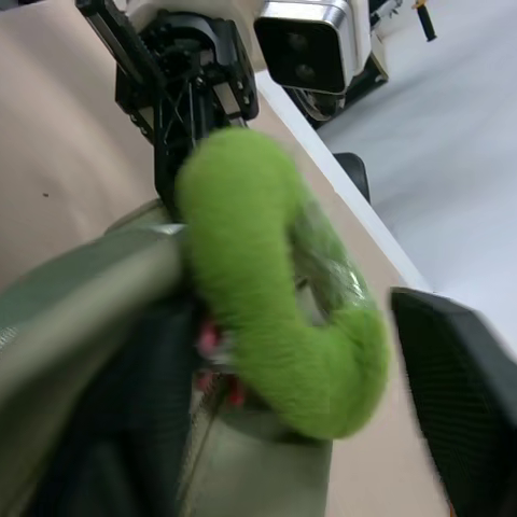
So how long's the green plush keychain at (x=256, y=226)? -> About 82 millimetres.
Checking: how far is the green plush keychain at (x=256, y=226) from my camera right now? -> About 92 millimetres.
